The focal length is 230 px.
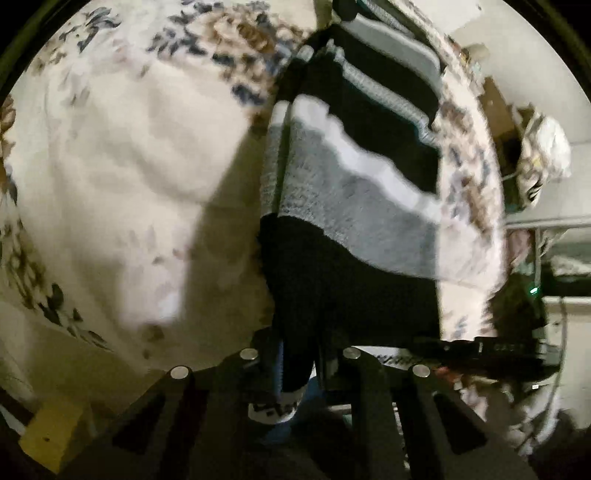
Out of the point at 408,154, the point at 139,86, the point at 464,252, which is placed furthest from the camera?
the point at 464,252

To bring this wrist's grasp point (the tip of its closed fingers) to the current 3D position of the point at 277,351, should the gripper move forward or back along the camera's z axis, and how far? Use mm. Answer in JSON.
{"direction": "back", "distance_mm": 50}

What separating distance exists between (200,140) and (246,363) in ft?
0.497

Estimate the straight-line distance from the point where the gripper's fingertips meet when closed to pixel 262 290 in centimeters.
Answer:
4.9

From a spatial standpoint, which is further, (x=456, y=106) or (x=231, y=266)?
(x=456, y=106)

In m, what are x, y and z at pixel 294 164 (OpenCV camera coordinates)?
(-0.002, -0.052, 0.129)

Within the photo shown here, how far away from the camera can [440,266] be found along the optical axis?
0.264m

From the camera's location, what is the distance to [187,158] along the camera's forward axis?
142 millimetres

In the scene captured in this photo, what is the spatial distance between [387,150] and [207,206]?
6.71 inches

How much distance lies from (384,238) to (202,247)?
5.94 inches

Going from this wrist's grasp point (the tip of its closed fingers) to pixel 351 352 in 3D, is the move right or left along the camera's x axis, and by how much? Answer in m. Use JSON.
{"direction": "right", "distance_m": 0.021}

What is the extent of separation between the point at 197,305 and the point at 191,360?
0.159ft

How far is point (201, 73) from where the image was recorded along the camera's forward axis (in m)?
0.130

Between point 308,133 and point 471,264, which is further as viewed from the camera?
point 471,264

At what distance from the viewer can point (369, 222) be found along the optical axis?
0.185 m

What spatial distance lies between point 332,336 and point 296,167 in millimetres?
95

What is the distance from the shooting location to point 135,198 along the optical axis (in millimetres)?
128

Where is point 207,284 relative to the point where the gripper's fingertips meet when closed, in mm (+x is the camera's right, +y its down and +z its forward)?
(-65, -11, 23)

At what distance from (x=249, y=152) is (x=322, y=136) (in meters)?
0.056

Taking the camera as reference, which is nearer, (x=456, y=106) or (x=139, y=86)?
(x=139, y=86)

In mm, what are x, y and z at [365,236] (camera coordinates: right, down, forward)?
(56, -12, 183)

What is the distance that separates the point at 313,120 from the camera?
0.138 meters

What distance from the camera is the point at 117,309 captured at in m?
0.123

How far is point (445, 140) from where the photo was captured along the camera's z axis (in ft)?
0.928

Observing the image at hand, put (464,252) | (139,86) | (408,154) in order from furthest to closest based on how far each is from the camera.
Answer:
(464,252)
(408,154)
(139,86)

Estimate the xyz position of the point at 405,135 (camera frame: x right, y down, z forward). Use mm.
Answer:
(117, -125, 203)

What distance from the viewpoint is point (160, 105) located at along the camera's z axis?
0.400ft
